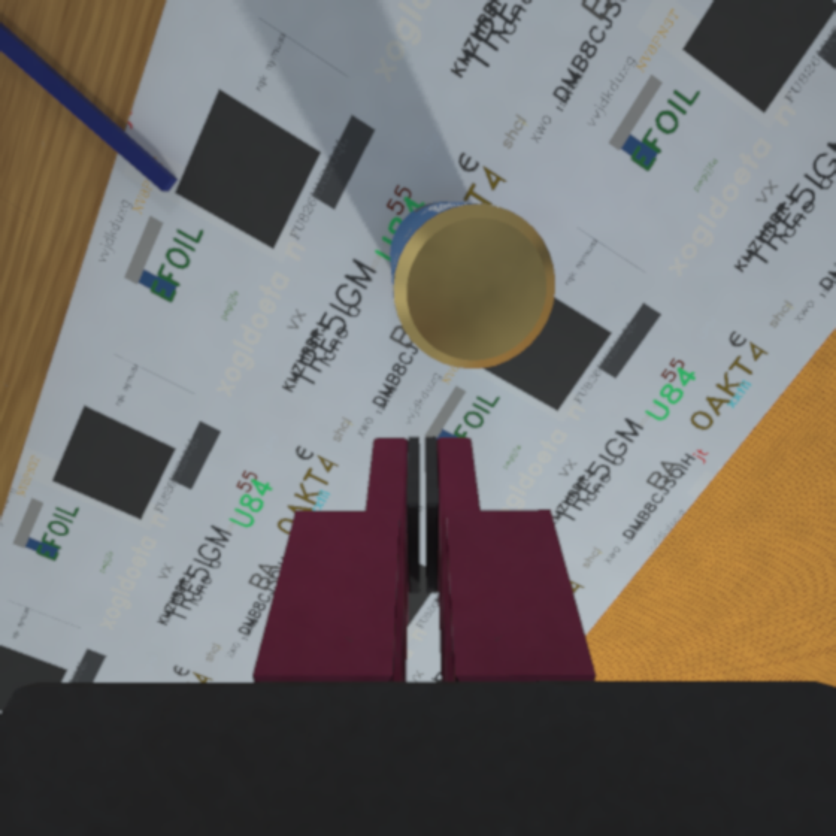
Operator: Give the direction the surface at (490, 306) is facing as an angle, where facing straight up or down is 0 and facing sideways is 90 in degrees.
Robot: 0
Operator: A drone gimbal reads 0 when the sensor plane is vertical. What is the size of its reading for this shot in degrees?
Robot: 70
